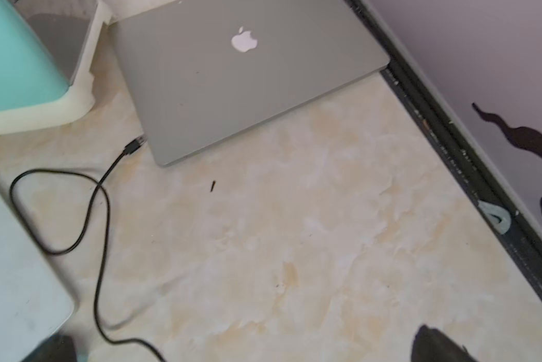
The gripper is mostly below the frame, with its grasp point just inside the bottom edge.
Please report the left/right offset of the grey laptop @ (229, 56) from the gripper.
Left 2.5 cm
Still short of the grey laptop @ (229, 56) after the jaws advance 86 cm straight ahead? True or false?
False
